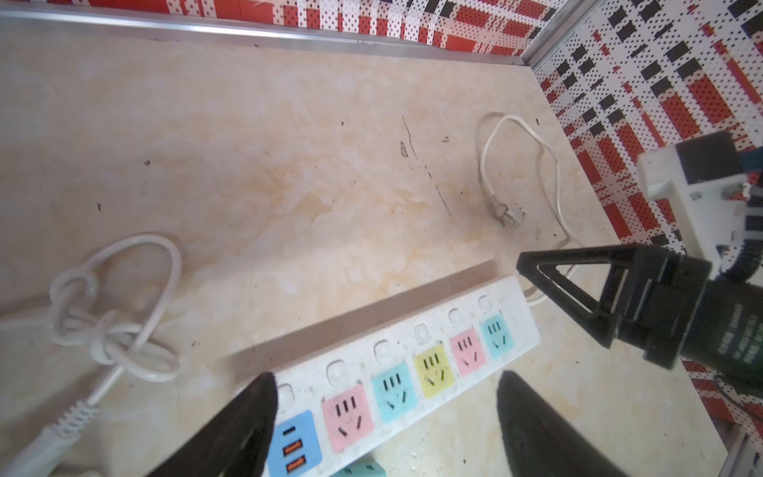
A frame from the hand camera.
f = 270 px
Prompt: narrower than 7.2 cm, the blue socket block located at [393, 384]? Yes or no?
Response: yes

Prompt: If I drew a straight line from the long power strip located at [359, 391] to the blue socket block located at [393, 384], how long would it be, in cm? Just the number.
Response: 3.0

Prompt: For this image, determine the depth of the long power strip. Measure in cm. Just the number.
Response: 21.3

